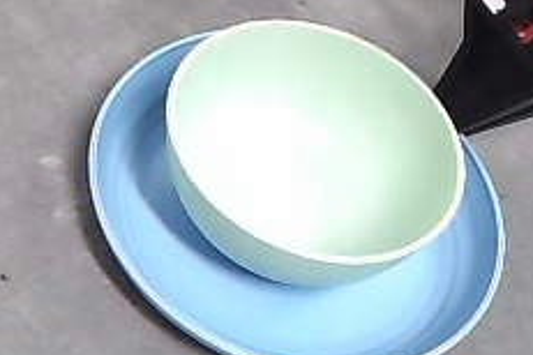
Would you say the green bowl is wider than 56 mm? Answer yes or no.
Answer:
Yes.
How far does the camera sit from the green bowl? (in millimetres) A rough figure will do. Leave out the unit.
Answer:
526
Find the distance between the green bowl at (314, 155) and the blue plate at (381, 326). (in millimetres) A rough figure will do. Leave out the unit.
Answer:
102
